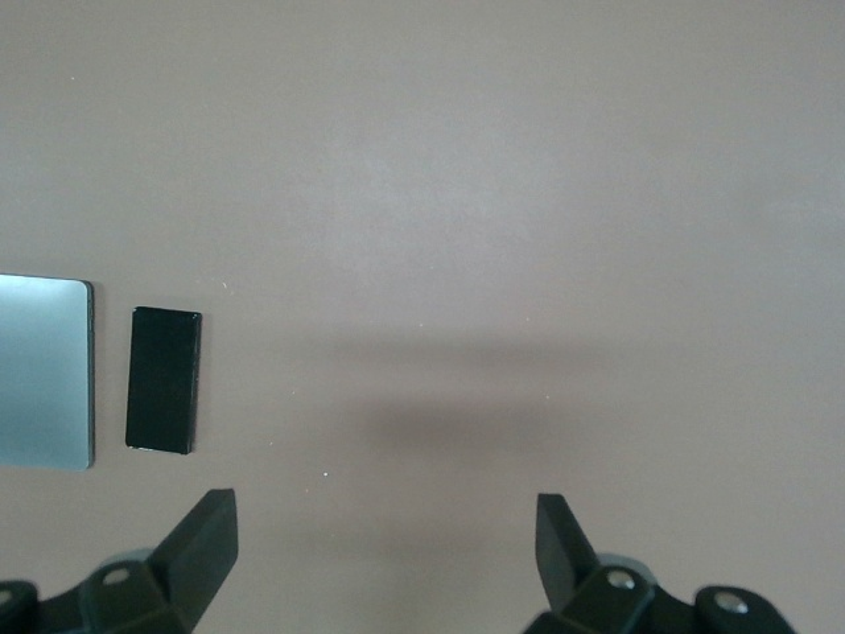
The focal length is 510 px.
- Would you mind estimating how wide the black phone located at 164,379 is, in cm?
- 7.4 centimeters
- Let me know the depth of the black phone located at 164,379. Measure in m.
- 0.550 meters
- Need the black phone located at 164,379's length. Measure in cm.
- 15.7 centimeters
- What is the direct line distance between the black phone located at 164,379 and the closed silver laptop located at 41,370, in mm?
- 135 millimeters
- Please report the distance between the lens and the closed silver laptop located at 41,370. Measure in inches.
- 21.7 inches
